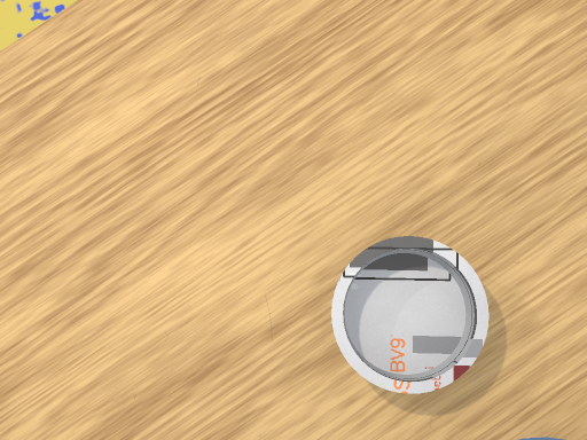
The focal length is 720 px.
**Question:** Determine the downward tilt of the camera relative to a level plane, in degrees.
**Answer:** Approx. 83°.

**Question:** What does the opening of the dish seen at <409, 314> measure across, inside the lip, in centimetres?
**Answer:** Approx. 5.4 centimeters.

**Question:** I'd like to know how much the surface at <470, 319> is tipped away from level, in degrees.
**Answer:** Approx. 85°.

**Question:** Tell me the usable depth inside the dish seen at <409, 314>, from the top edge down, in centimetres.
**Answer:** Approx. 1.7 centimeters.

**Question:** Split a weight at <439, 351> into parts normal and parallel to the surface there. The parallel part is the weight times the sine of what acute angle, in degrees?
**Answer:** Approx. 0°.

